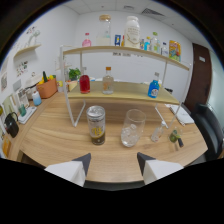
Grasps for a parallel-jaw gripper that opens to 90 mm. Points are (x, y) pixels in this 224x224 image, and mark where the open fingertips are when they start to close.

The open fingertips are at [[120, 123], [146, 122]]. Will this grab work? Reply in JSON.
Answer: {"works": true}

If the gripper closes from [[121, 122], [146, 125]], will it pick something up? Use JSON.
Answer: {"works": true}

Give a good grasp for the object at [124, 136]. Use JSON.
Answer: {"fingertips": [[121, 119], [147, 126]]}

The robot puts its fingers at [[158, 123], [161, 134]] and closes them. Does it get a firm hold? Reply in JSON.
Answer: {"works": true}

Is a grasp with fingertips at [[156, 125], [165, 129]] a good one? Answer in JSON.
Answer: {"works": true}

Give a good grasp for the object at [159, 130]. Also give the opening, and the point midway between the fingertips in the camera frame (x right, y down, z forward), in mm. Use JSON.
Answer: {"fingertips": [[154, 126], [168, 131]], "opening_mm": 65, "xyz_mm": [192, 63, 300]}

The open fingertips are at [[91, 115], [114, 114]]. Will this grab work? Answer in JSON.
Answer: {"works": false, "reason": "finger_hits_object"}

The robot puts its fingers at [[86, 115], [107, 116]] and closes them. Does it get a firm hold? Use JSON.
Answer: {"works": true}

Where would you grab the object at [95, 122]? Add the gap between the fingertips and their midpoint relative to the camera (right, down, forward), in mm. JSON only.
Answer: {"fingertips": [[84, 119], [108, 117]], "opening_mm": 73, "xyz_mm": [-48, 17, 261]}

